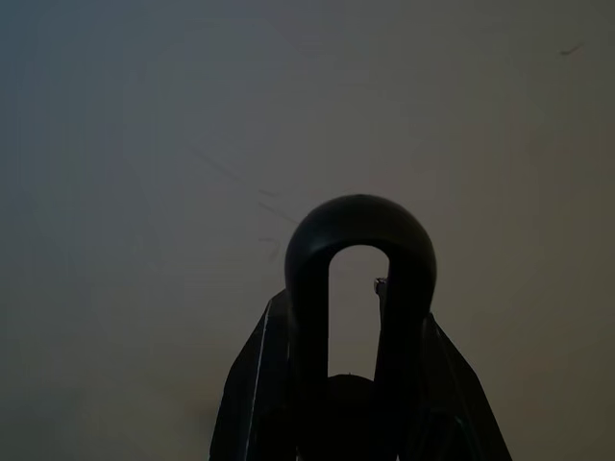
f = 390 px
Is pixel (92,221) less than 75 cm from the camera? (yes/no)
Yes

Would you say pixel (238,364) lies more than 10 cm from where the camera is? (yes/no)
No

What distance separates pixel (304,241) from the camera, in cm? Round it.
7 cm

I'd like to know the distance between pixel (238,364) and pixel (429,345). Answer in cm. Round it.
4 cm

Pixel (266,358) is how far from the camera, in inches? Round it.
3 in

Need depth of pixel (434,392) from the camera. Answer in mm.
70 mm

